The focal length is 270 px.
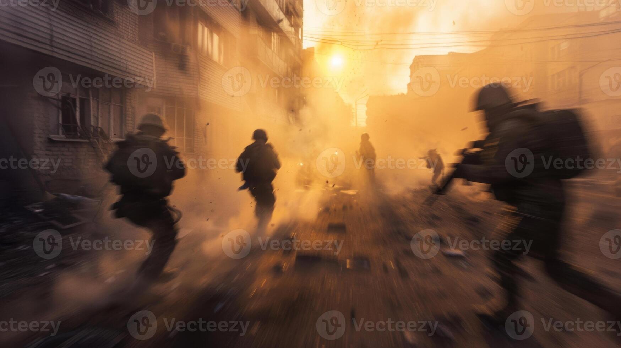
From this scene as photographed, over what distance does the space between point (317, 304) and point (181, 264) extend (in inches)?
80.3

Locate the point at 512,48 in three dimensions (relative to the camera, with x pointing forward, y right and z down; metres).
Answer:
(31.69, 23.49, -14.66)

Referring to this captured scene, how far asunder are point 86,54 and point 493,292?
1101 centimetres

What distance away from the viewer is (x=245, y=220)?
5625 mm

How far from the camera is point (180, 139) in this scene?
38.3ft

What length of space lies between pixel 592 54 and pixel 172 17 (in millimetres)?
34465

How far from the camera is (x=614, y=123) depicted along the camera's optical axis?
21.3 m

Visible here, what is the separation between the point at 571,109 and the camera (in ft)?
6.84

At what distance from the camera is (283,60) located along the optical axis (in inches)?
874

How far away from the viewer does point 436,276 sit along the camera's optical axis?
3.18 meters

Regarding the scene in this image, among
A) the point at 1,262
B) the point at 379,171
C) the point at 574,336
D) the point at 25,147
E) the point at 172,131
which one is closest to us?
the point at 574,336

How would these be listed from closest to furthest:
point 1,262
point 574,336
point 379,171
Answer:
1. point 574,336
2. point 1,262
3. point 379,171

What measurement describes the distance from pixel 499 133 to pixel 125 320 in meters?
3.49

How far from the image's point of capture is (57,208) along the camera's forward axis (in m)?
6.38

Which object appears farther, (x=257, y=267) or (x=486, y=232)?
(x=486, y=232)

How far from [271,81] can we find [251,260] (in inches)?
702

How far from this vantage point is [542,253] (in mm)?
2016

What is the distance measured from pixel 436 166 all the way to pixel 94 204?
10682mm

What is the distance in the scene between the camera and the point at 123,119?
952 centimetres

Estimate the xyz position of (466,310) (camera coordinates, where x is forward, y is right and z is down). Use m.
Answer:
(2.46, 1.40, 1.23)

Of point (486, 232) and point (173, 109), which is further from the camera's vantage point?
point (173, 109)

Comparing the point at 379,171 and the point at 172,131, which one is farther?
the point at 379,171

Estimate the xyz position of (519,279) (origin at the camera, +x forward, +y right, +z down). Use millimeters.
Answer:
(2244, 1725, 874)
